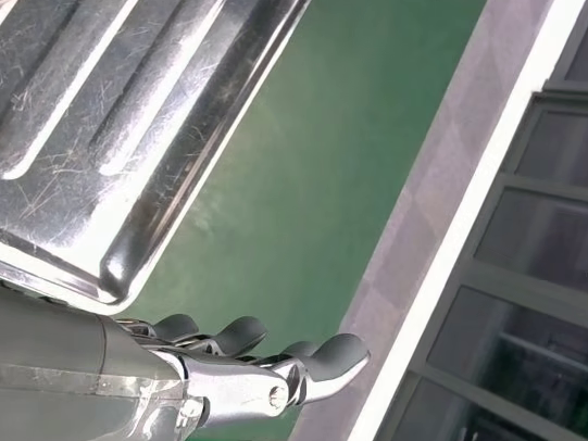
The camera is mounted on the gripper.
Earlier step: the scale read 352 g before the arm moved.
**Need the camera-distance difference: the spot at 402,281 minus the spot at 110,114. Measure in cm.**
~220.6 cm

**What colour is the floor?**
The floor is green.

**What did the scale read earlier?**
352 g

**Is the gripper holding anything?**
Its visible fingers aren't closed around anything, though the hand is right by the edge of a shiny metal tray.

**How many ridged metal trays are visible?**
Just one.

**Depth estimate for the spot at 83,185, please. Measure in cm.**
~23.7 cm

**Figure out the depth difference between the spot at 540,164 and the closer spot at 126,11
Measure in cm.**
~255.0 cm

